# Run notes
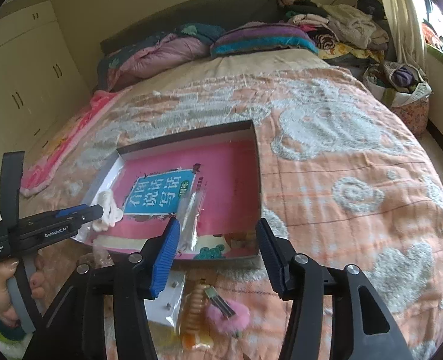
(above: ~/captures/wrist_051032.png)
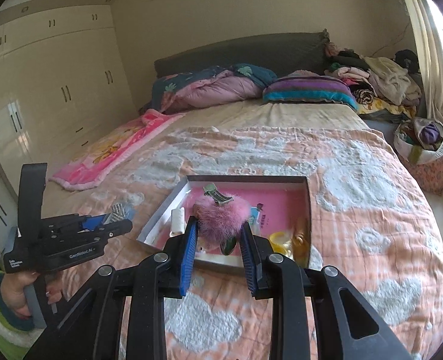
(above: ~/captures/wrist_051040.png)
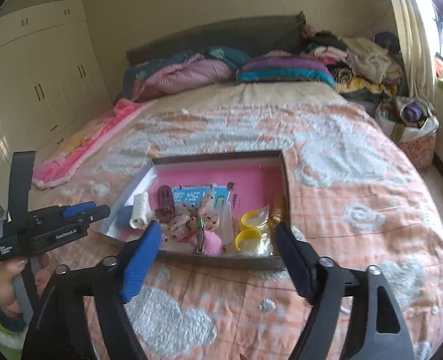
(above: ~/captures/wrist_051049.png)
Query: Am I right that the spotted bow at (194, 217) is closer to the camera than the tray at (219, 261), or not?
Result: no
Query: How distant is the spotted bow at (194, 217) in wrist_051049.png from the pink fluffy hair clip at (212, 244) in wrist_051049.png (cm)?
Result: 6.7
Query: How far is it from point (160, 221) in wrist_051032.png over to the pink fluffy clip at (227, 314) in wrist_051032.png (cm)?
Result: 15.8
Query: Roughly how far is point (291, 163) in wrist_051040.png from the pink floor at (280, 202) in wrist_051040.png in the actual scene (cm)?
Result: 16.4
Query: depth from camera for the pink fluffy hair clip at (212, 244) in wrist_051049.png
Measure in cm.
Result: 21.2
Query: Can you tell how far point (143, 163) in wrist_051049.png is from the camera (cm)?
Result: 48.5
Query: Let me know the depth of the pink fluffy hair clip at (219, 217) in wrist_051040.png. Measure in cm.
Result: 11.0
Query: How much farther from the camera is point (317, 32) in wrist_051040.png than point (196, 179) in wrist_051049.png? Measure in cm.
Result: 96.7
